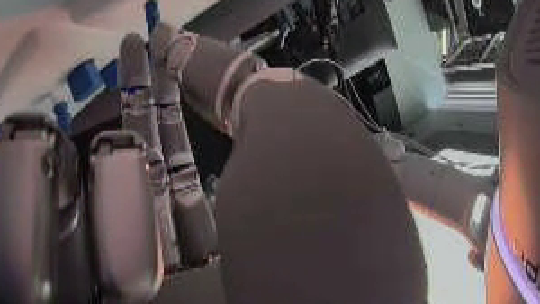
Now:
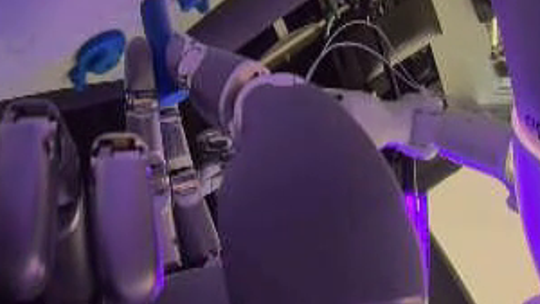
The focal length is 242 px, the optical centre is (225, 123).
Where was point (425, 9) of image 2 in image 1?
[382, 26]
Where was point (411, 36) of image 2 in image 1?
[367, 51]
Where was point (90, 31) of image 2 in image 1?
out of view
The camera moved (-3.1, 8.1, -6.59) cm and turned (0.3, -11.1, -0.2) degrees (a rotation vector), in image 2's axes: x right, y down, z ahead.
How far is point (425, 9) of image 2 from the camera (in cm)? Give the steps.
Match in image 1: (382, 26)
Lens distortion: too large to triangulate
Estimated depth ≈ 111.5 cm
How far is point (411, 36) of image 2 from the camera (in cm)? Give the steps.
Match in image 1: (367, 51)
Lens distortion: too large to triangulate
Estimated depth ≈ 119.3 cm
